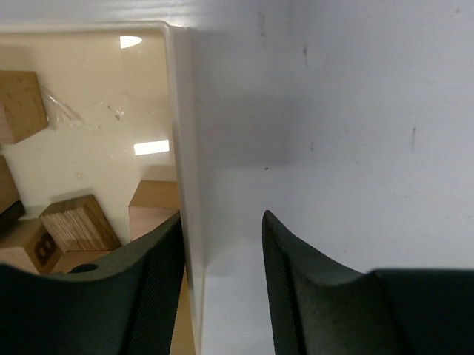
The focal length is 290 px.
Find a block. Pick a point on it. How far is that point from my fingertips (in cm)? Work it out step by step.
Where the fingertips would meet: at (224, 213), depth ≈ 14.9 cm
Block: at (24, 118), depth ≈ 14.7 cm
Ahead = object depth − fingertip depth = 14.7 − 14.9 = -0.2 cm
Right of the fingertips ≈ -10.3 cm
Down from the fingertips ≈ -4.9 cm
Total distance = √(ahead² + right² + down²) = √((-0.2)² + (-10.3)² + (-4.9)²) = 11.4 cm
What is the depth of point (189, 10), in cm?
14.3
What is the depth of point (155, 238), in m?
0.101
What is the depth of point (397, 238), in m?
0.216
